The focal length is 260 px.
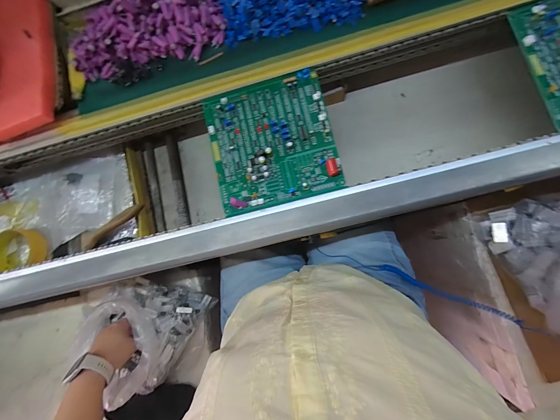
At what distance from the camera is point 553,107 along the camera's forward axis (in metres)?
0.341

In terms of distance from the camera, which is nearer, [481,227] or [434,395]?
[434,395]

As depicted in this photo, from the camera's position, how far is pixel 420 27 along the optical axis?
0.387m

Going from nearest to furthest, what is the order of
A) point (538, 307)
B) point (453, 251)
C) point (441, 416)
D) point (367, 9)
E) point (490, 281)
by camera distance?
point (441, 416) < point (367, 9) < point (538, 307) < point (490, 281) < point (453, 251)

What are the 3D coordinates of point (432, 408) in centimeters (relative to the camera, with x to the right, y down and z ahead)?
(11.3, 14.8, 19.6)

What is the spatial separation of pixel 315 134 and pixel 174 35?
0.861ft

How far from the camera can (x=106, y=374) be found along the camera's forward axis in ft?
1.371

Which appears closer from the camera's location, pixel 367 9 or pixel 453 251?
pixel 367 9

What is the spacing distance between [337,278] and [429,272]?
0.455 metres

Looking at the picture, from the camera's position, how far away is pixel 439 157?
1.497ft

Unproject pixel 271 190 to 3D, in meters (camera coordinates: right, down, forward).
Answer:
(-0.013, -0.028, 0.380)

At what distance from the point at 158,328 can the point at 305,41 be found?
55.4 centimetres

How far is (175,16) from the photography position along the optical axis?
0.389 meters

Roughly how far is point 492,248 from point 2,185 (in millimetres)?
955

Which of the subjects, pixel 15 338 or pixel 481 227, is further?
pixel 15 338

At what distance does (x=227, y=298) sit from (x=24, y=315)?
1.733ft

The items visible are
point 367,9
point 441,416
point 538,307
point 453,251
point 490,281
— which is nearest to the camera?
point 441,416

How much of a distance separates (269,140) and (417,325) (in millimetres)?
304

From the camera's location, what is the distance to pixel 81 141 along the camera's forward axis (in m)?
0.442

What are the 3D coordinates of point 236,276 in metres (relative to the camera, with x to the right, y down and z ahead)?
(-0.087, 0.131, 0.523)

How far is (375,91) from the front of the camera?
0.472m

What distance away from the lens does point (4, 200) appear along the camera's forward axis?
0.525m

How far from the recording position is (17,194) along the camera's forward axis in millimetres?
521
